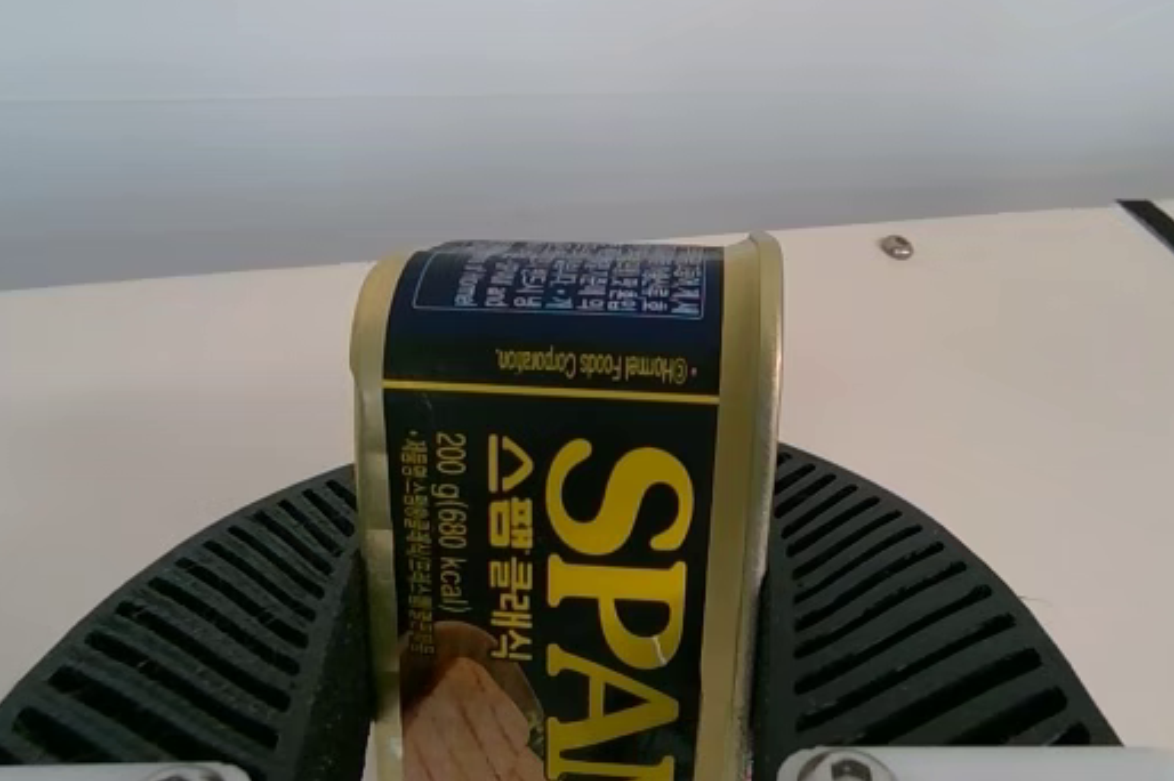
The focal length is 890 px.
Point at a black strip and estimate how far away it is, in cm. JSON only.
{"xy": [1168, 231], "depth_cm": 43.5}
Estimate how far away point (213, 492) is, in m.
0.239
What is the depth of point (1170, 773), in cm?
6.8
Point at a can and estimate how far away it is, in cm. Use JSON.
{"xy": [569, 403], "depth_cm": 9.7}
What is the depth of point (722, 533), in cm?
9.9
